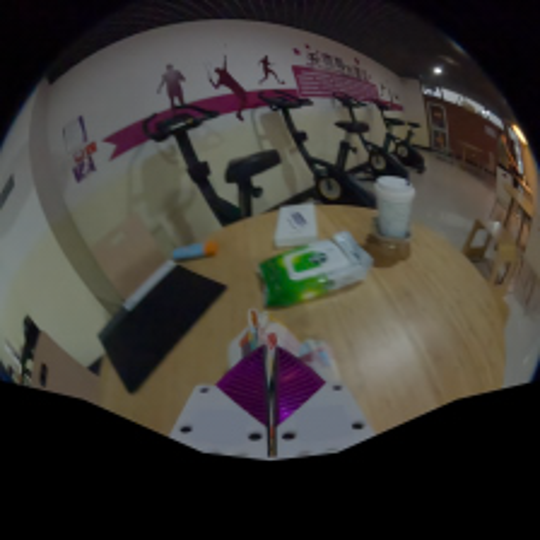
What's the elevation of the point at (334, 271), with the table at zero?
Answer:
3.9 centimetres
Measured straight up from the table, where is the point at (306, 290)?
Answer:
2.4 centimetres
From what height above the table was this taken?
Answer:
30.2 centimetres
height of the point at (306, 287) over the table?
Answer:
2.7 centimetres
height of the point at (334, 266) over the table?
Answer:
4.1 centimetres
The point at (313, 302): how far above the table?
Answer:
0.0 centimetres
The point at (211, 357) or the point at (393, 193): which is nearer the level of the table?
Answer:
The point at (211, 357)
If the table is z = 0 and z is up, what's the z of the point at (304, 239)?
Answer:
1.9 centimetres
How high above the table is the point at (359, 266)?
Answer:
3.7 centimetres
